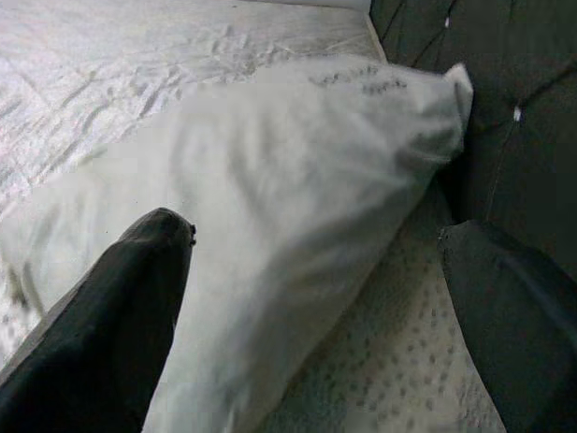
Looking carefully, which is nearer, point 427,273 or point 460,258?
point 460,258

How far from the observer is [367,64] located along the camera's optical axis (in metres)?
0.527

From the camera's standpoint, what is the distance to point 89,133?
2.124 feet

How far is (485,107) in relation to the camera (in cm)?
47.8

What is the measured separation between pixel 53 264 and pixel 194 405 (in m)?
0.172

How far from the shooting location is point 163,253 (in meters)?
0.078

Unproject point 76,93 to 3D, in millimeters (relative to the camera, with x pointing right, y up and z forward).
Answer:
(-410, 237, 735)

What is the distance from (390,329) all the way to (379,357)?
3.6 cm

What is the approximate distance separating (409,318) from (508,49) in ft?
1.073

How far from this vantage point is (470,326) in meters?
0.087

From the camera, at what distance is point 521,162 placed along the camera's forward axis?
0.400m

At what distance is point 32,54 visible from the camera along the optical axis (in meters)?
0.842

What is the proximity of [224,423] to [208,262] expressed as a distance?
102 mm

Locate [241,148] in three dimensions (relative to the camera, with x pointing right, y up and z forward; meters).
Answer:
(-0.042, 0.062, 0.348)

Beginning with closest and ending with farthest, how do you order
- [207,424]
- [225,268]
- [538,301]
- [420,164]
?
[538,301], [207,424], [225,268], [420,164]

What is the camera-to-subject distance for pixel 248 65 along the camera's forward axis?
88.6 centimetres

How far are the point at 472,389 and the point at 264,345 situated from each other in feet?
0.801

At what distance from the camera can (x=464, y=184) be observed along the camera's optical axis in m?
0.517

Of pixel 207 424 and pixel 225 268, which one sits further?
pixel 225 268

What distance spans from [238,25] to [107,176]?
34.57 inches

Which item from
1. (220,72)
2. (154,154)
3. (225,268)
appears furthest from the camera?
(220,72)

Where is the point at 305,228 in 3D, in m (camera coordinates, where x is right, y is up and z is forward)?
(0.014, -0.010, 0.305)

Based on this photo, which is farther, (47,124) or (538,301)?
(47,124)
